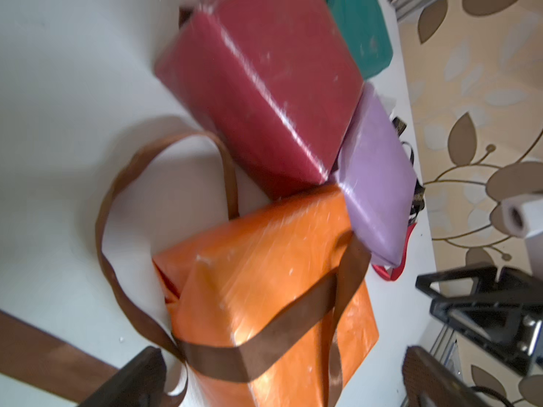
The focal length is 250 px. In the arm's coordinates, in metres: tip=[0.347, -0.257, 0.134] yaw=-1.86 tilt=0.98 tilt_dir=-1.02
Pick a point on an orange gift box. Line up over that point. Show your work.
Orange gift box: pixel (237, 272)
Going straight down, the gripper lands at: (226, 339)
Offset right in the picture ≈ 0.002 m
Offset up in the picture ≈ 0.031 m
Picture right, in the arm's axes = (cos(yaw), sin(yaw)) = (cos(-1.86), sin(-1.86)) = (-0.285, -0.958)
Picture up, in the arm's axes = (-sin(yaw), cos(yaw)) = (0.958, -0.285)
Move = offset right × picture right + offset up × picture up = 0.002 × (-0.285, -0.958) + 0.031 × (0.958, -0.285) = (0.029, -0.011) m
Goal = tip + move = (0.347, -0.257) + (0.029, -0.011) = (0.376, -0.268) m
Length of the move = √(0.029² + (-0.011)²) = 0.031 m
Lined up already (within 0.02 m)? 0.031 ≥ 0.02, so no
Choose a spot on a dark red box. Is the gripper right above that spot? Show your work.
Dark red box: pixel (257, 65)
Going straight down, the gripper lands at: (226, 339)
Offset right in the picture ≈ 0.009 m
Offset up in the picture ≈ 0.150 m
Picture right, in the arm's axes = (cos(yaw), sin(yaw)) = (cos(-1.86), sin(-1.86)) = (-0.285, -0.958)
Picture up, in the arm's axes = (-sin(yaw), cos(yaw)) = (0.958, -0.285)
Move = offset right × picture right + offset up × picture up = 0.009 × (-0.285, -0.958) + 0.150 × (0.958, -0.285) = (0.141, -0.051) m
Goal = tip + move = (0.347, -0.257) + (0.141, -0.051) = (0.488, -0.308) m
Length of the move = √(0.141² + (-0.051)²) = 0.150 m
Lined up (within 0.02 m)? 0.150 ≥ 0.02, so no
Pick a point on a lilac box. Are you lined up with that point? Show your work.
Lilac box: pixel (374, 176)
Going straight down, the gripper lands at: (226, 339)
Offset right in the picture ≈ 0.153 m
Offset up in the picture ≈ 0.117 m
Picture right, in the arm's axes = (cos(yaw), sin(yaw)) = (cos(-1.86), sin(-1.86)) = (-0.285, -0.958)
Picture up, in the arm's axes = (-sin(yaw), cos(yaw)) = (0.958, -0.285)
Move = offset right × picture right + offset up × picture up = 0.153 × (-0.285, -0.958) + 0.117 × (0.958, -0.285) = (0.068, -0.180) m
Goal = tip + move = (0.347, -0.257) + (0.068, -0.180) = (0.415, -0.437) m
Length of the move = √(0.068² + (-0.180)²) = 0.192 m
Lined up (within 0.02 m)? 0.192 ≥ 0.02, so no
